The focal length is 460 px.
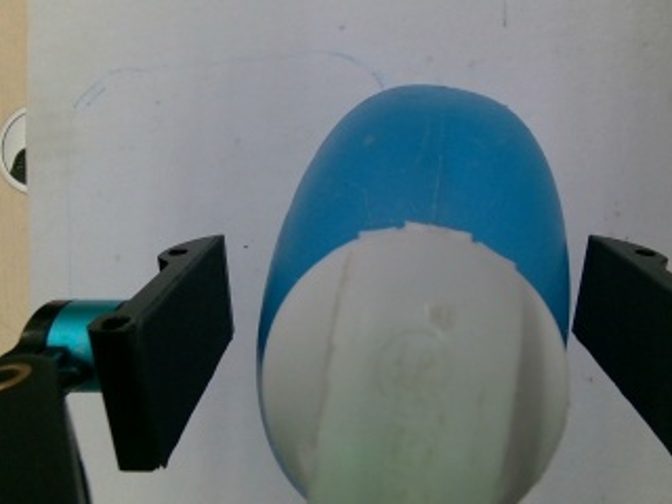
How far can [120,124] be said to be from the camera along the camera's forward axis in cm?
26.1

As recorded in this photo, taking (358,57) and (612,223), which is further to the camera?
(358,57)

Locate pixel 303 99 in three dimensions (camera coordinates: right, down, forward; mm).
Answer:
(-17, -82, 247)

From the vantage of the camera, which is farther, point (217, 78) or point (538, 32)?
point (217, 78)

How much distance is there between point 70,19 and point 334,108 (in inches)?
6.39

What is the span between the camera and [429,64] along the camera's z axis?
238 millimetres

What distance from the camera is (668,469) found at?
212 millimetres

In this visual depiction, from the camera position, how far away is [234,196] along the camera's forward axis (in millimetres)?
250

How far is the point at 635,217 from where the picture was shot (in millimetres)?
220

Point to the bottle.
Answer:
(412,316)

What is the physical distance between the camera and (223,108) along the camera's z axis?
25.3 centimetres

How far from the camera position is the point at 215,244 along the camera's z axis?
4.18 inches

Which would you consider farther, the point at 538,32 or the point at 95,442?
the point at 95,442

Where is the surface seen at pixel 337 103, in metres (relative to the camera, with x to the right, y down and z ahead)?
(0.001, -0.079, 0.244)

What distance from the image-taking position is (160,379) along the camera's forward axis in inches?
3.06

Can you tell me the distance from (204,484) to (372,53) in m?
0.246

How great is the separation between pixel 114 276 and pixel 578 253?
0.248 m

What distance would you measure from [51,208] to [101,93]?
0.071 metres
